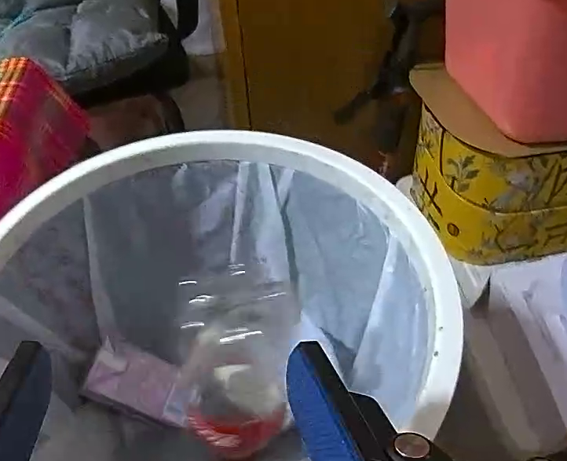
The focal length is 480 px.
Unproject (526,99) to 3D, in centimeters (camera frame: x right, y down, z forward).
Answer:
(19.9, -10.1, 34.1)

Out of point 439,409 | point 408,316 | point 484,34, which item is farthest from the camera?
point 484,34

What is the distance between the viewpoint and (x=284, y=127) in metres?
0.622

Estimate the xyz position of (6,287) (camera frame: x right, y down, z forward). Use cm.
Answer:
(-12.0, 2.5, 18.5)

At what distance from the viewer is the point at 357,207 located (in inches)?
8.47

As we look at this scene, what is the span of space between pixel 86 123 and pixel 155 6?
0.247m

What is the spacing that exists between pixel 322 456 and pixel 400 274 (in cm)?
11.8

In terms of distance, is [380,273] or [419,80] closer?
[380,273]

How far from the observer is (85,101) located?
44.6 centimetres

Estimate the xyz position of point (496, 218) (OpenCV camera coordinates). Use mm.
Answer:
(201, -11, 420)

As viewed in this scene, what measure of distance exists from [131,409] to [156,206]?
0.352ft

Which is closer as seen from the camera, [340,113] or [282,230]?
[282,230]

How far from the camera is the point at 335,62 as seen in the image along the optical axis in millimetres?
574

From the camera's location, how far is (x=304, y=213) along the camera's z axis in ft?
0.786

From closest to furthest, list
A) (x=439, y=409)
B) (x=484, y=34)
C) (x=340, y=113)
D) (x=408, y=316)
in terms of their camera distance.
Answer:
(x=439, y=409), (x=408, y=316), (x=484, y=34), (x=340, y=113)

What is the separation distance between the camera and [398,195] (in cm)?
20.3

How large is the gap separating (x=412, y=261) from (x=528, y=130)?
249 mm

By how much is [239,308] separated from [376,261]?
9.0 centimetres

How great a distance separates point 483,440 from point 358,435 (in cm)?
35.4

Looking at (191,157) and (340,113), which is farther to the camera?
(340,113)

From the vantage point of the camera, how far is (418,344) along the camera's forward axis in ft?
0.574

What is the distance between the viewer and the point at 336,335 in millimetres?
257

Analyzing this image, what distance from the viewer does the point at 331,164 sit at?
0.218 meters
